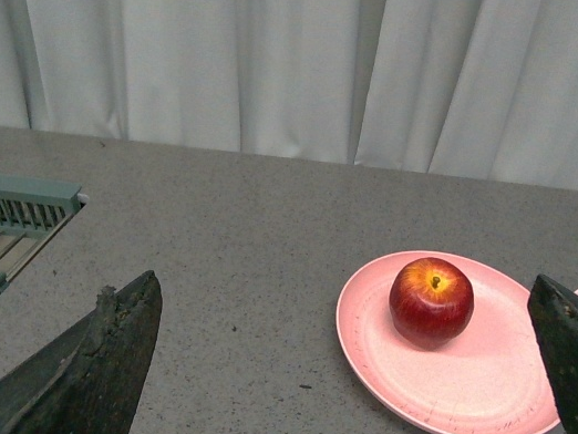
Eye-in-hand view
What depth would a depth sensor at the camera report for the point at (81, 78), in millimeters? A rough figure will do. Number only.
749
Is the camera more than 300 millimetres away from the point at (458, 218)? True or false?
true
The point at (205, 393) and the point at (267, 311): how much farther off is the second one, in millimeters? A rough figure will do. Number only.
83
Please give distance of the point at (68, 317) from the point at (153, 86). Use millimeters. A rough figure will do. Number only.
422
